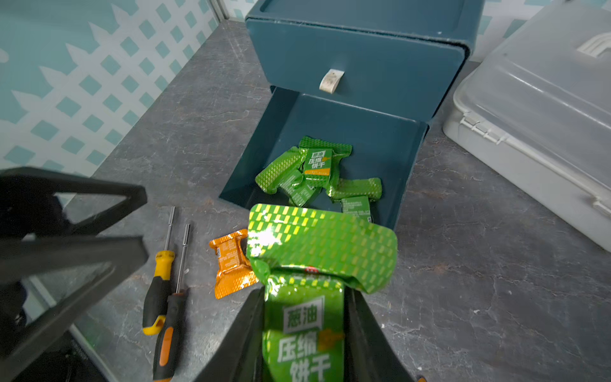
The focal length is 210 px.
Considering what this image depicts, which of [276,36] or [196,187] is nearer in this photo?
[276,36]

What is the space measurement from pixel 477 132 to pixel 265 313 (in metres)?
0.346

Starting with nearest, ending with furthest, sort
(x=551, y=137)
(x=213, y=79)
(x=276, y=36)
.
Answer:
(x=276, y=36) → (x=551, y=137) → (x=213, y=79)

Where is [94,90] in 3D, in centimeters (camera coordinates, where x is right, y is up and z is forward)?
(-45.9, 19.4, 47.5)

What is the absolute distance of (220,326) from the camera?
30.9 centimetres

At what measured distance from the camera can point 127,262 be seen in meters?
0.124

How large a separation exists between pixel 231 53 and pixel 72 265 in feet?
1.913

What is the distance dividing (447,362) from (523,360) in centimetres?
7.8

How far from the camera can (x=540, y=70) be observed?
8.92 inches

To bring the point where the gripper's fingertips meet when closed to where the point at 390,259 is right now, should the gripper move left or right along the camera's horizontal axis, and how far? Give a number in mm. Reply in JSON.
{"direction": "right", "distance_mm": 38}

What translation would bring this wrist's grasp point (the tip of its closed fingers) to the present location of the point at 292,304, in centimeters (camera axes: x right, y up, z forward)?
(-0.4, 0.9, -1.5)

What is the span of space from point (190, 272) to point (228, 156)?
8.13 inches

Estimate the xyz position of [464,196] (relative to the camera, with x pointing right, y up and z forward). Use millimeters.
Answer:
(244, -17, 318)

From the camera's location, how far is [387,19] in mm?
166

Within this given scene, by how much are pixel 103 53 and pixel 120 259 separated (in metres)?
0.566

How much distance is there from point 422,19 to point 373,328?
0.193 metres

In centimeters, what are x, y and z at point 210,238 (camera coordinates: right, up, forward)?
(-15.5, -8.6, 36.5)

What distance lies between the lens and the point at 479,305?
265 millimetres

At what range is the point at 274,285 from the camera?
0.083m

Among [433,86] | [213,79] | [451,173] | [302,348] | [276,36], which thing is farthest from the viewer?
[213,79]

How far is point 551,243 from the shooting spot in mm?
277

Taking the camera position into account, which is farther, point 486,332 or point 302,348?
point 486,332

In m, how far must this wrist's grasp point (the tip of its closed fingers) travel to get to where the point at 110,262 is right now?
0.110

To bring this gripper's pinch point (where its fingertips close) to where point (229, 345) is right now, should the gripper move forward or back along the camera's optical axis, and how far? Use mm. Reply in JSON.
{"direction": "back", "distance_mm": 37}

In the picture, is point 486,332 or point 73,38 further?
point 73,38

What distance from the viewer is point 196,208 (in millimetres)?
395

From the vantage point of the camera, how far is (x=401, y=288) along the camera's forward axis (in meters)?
0.287
